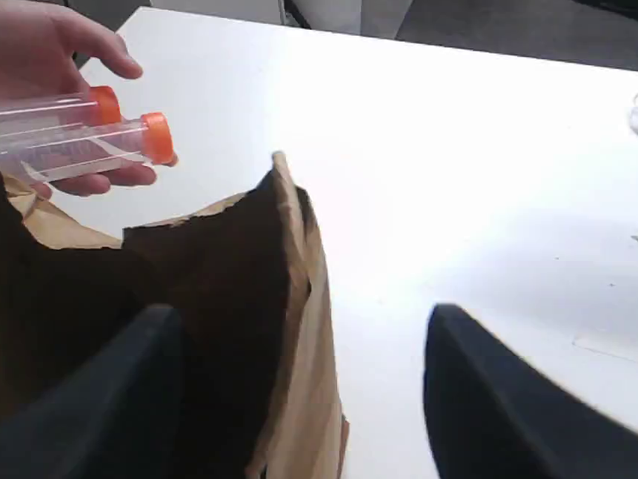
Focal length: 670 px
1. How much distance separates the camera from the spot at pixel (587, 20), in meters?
2.131
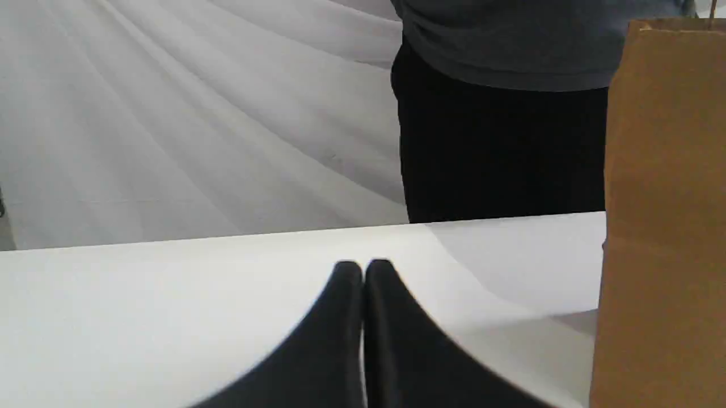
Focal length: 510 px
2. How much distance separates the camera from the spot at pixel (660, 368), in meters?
0.339
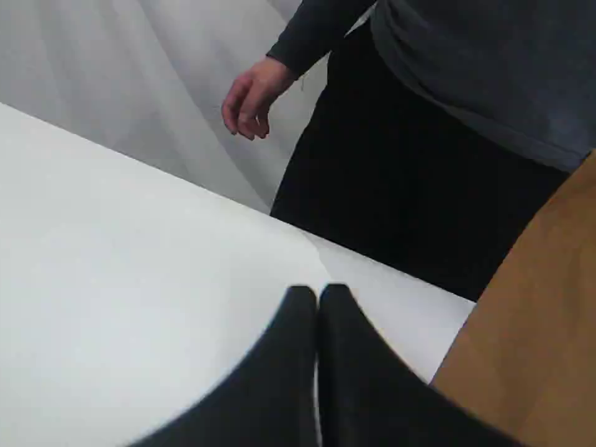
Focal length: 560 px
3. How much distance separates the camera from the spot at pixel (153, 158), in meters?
1.307
